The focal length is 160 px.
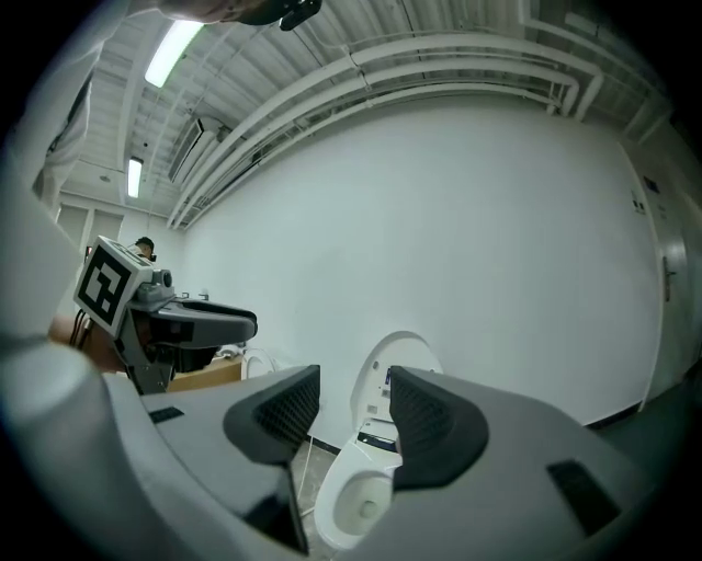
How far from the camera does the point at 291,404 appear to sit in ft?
0.237

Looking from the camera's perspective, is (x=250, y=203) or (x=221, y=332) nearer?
(x=221, y=332)

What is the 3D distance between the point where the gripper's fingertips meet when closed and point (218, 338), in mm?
116

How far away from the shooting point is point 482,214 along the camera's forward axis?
2.230 feet

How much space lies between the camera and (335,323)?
959 mm

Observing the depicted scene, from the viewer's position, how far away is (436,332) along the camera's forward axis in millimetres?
727

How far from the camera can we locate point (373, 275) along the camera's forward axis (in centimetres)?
89.2

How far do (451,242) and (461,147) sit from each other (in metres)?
0.655

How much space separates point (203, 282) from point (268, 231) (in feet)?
5.357

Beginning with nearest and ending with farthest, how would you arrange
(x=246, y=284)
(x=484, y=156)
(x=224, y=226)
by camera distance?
(x=484, y=156) → (x=246, y=284) → (x=224, y=226)

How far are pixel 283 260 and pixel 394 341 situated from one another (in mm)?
968

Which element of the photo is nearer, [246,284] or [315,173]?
[315,173]

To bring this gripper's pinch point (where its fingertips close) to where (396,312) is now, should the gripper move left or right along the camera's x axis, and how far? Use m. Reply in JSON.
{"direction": "right", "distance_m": 0.227}

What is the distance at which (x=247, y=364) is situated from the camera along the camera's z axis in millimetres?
925

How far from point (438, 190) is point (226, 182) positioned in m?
2.642

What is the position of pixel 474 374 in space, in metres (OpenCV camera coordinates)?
(0.574, 0.428, 0.623)

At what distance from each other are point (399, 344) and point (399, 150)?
1182mm

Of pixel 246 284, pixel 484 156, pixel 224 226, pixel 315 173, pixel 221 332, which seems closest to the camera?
pixel 221 332

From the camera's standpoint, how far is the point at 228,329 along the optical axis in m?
0.130

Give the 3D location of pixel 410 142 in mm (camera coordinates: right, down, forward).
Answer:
(382, -937, 869)

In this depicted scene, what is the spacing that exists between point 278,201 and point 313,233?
2.025 ft

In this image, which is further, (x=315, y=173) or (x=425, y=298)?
(x=315, y=173)

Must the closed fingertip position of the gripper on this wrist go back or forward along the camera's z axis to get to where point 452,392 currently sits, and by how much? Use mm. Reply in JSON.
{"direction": "back", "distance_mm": 41}

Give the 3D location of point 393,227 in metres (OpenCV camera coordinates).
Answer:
(0.222, -0.313, 0.874)

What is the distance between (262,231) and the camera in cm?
137.1

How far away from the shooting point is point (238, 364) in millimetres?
1002

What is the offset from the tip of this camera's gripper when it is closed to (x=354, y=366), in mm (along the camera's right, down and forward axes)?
(17, 414, 771)
